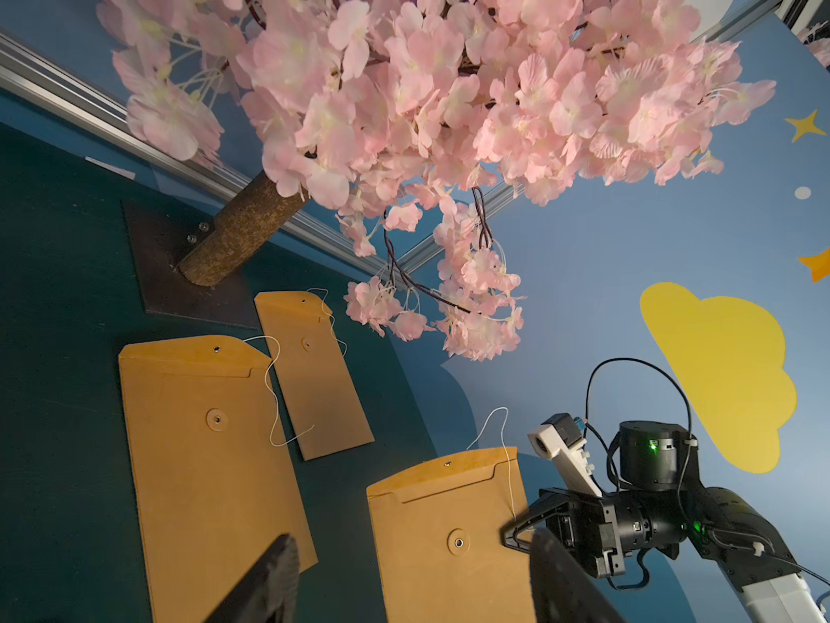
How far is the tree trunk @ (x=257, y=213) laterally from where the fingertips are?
16.8 centimeters to the left.
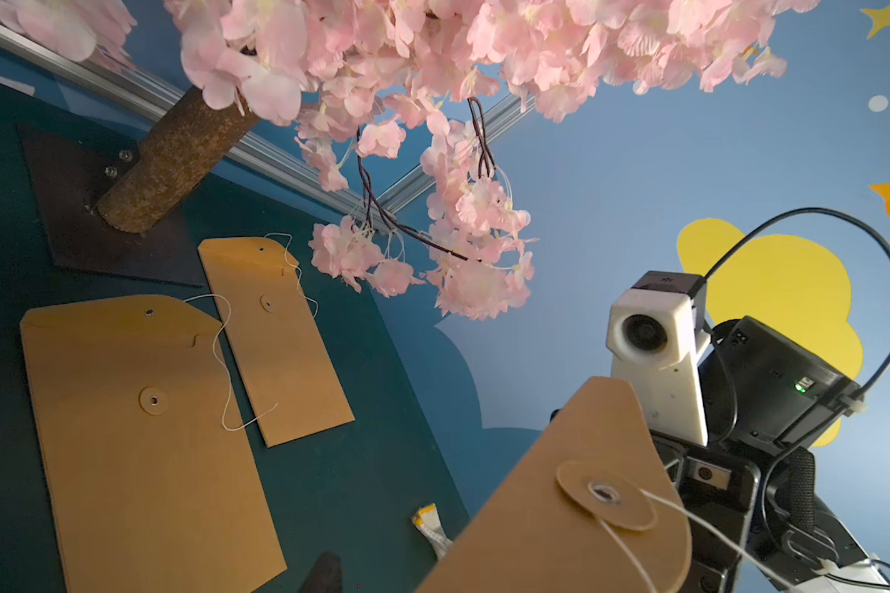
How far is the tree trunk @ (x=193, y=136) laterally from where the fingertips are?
18.1 centimeters to the left.
